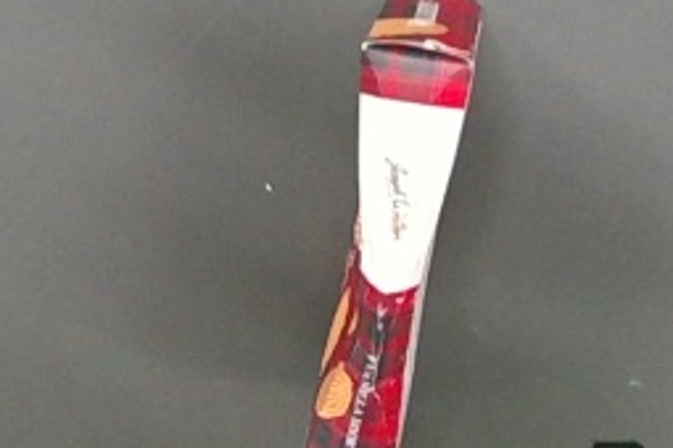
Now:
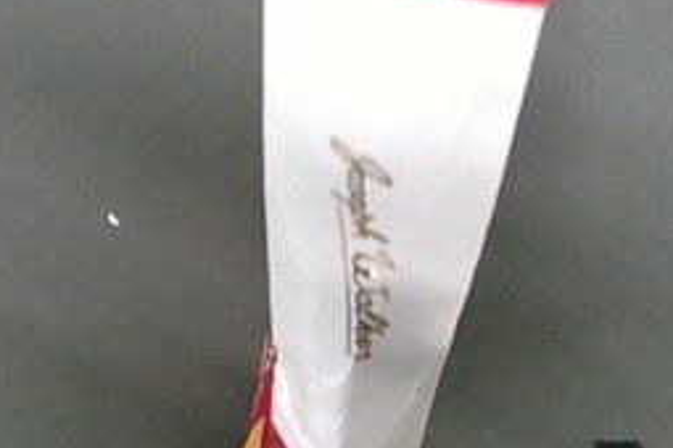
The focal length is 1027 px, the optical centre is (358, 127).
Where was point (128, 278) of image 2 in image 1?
[277, 217]
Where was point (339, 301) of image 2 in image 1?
[387, 218]
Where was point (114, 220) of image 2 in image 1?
[269, 187]
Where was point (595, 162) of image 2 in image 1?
[524, 158]
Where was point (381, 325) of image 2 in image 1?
[404, 227]
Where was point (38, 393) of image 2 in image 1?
[225, 281]
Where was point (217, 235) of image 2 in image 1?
[325, 195]
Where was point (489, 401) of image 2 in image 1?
[471, 286]
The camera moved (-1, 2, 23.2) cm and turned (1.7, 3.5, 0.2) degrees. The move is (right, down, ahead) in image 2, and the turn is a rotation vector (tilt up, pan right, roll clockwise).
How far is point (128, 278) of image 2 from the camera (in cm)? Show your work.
Match in image 1: (277, 217)
Lens distortion: small
Corrected for the turn = (277, 217) rotated by (-1.7, -3.5, -0.2) degrees = (214, 249)
Parallax in x = 214 - 128 = 86 px
Pixels from centre = 214 - 358 = -144 px
Depth = (focal length * move right - pixels from centre * move ahead) / parallax = (1027 * (-1) - (-144) * 23.2) / 86 = (-1027 - (-3340.8)) / 86 = 2313.8 / 86 = 26.9 cm
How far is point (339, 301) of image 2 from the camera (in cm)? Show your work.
Match in image 1: (387, 218)
Lens distortion: small
Corrected for the turn = (387, 218) rotated by (-1.7, -3.5, -0.2) degrees = (325, 249)
Parallax in y = 249 - 301 = -52 px
Pixels from centre = 249 - 127 = 122 px
Depth = (focal length * move down - pixels from centre * move ahead) / parallax = (1027 * 2 - 122 * 23.2) / (-52) = (2054 - 2830.4) / (-52) = -776.4 / (-52) = 14.9 cm
